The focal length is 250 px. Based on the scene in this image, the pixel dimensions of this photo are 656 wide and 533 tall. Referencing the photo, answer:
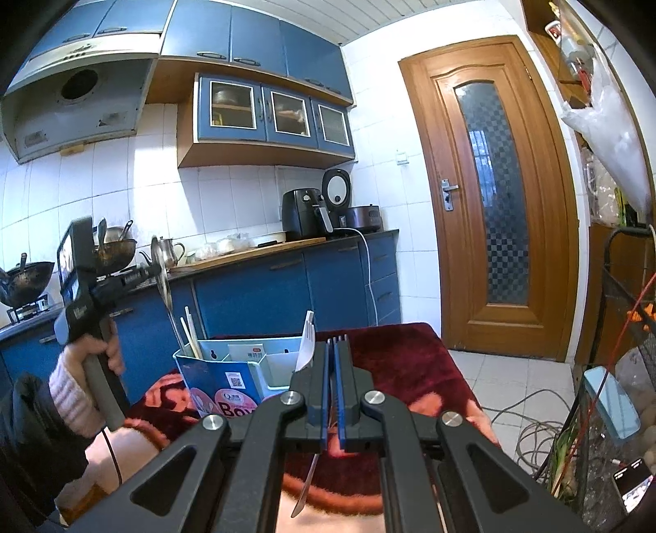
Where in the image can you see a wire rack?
(604, 301)

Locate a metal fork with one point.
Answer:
[305,488]

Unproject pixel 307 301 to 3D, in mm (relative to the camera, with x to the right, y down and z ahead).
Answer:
(-88, 72, 1047)

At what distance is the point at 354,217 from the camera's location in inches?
56.48

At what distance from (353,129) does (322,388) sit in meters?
1.831

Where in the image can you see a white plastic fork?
(307, 344)

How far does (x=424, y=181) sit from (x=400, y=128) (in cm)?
38.7

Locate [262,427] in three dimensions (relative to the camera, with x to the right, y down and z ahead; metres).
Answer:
(-0.019, 0.042, 0.063)

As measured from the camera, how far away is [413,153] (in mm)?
1308

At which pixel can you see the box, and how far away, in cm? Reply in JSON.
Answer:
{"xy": [221, 381], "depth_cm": 26.6}

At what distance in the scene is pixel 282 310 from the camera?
0.953 metres

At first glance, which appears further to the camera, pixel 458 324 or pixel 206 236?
pixel 458 324

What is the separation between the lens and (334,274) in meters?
1.160

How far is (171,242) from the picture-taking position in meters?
0.971

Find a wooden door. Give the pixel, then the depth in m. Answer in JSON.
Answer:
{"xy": [488, 197], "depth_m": 1.087}

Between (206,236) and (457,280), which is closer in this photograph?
(206,236)

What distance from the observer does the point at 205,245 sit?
39.58 inches

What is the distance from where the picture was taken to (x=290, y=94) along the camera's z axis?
1.128 meters

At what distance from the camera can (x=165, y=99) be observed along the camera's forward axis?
84.7 cm

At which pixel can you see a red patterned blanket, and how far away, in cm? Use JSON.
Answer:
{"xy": [393, 352], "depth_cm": 44.6}

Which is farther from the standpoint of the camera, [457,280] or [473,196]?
[457,280]

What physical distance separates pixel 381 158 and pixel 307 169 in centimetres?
52.8

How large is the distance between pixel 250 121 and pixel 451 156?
42.14 inches
